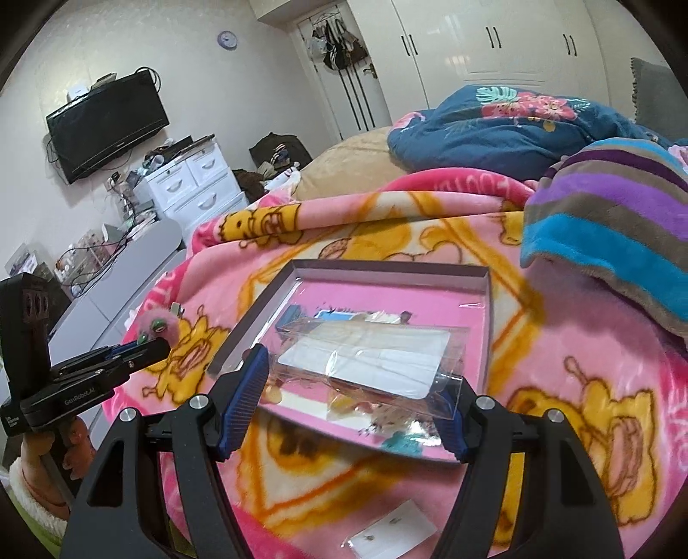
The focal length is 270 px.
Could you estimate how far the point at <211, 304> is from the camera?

18.3 in.

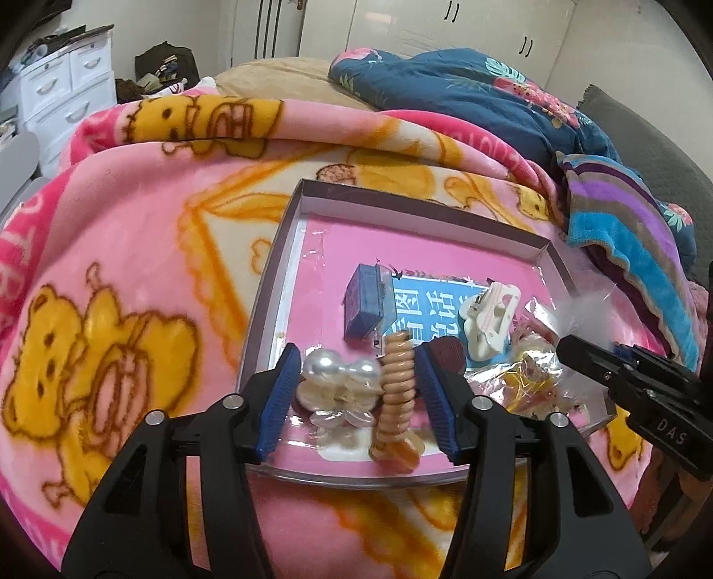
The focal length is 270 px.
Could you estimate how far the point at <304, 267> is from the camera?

8.6 in.

